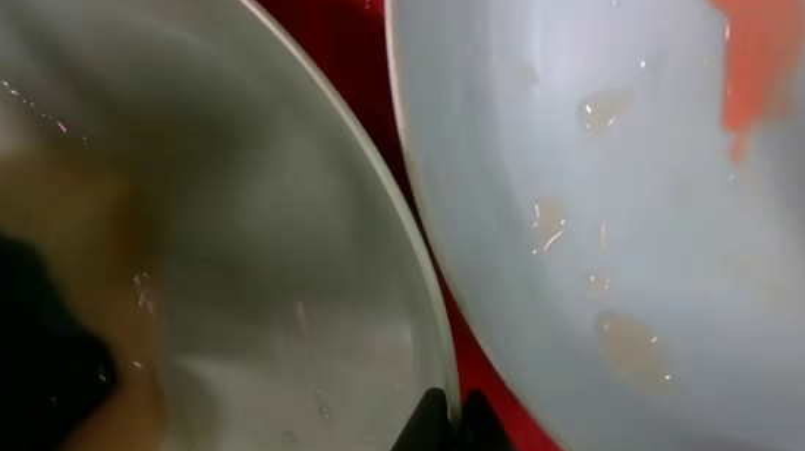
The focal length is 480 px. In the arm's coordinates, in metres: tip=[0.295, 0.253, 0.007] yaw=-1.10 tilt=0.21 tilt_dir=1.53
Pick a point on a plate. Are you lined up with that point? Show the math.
Plate: at (686, 286)
Where the gripper would land: (462, 376)
Gap right in the image: about 0.043 m
Gap up in the image: about 0.025 m
Image right, in the arm's axes = (cos(yaw), sin(yaw)) = (cos(-1.10), sin(-1.10)) = (0.454, -0.891)
Image up, in the arm's axes = (-sin(yaw), cos(yaw)) = (0.891, 0.454)
Move = gap right * image right + gap up * image up = 0.043 * (0.454, -0.891) + 0.025 * (0.891, 0.454) = (0.042, -0.027) m
New position = tip + move = (0.295, 0.253) + (0.042, -0.027) = (0.337, 0.226) m
Distance to move = sqrt(0.042^2 + (-0.027)^2) = 0.050 m
Lined up (within 0.02 m)? 0.050 >= 0.02, so no
